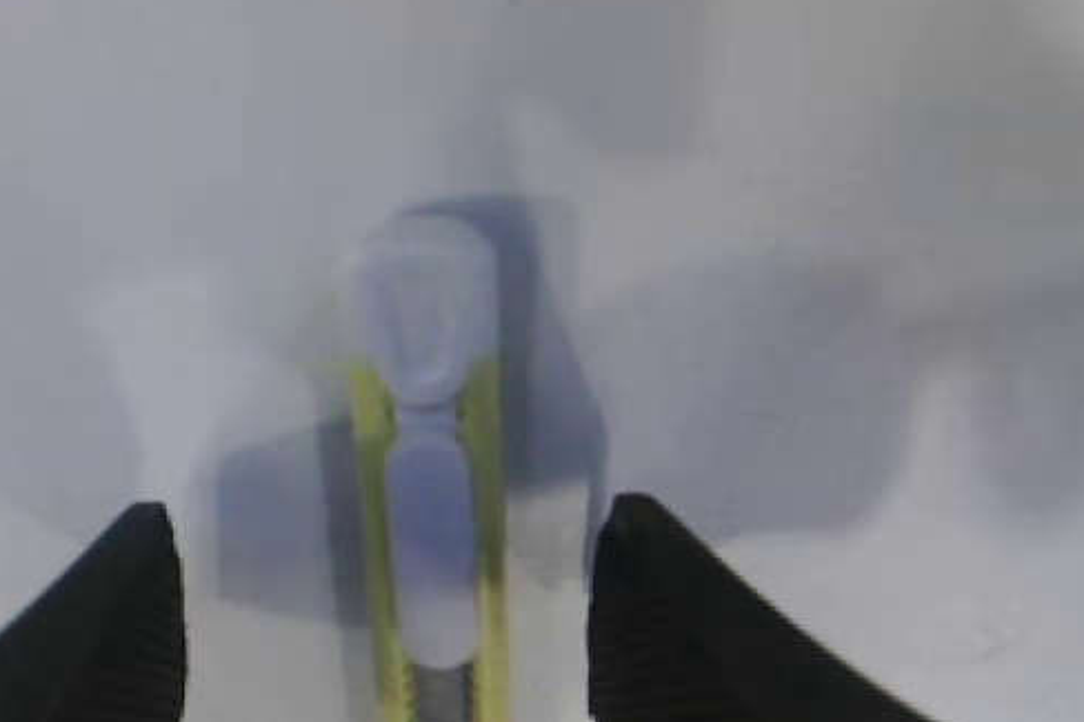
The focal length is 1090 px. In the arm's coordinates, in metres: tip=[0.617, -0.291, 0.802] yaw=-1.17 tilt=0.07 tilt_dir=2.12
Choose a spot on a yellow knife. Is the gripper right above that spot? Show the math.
Yellow knife: at (429, 698)
Where the gripper would land: (378, 530)
Gap right in the picture ≈ 0.007 m
Gap up in the picture ≈ -0.018 m
Picture right, in the arm's axes = (cos(yaw), sin(yaw)) = (cos(-1.17), sin(-1.17)) = (0.390, -0.921)
Picture up, in the arm's axes = (-sin(yaw), cos(yaw)) = (0.921, 0.390)
Move = gap right × picture right + gap up × picture up = 0.007 × (0.390, -0.921) + (-0.018) × (0.921, 0.390) = (-0.014, -0.013) m
New position = tip + move = (0.617, -0.291) + (-0.014, -0.013) = (0.603, -0.304) m
Length of the move = √((-0.014)² + (-0.013)²) = 0.019 m
Lined up (within 0.02 m)? 0.019 < 0.02, so yes
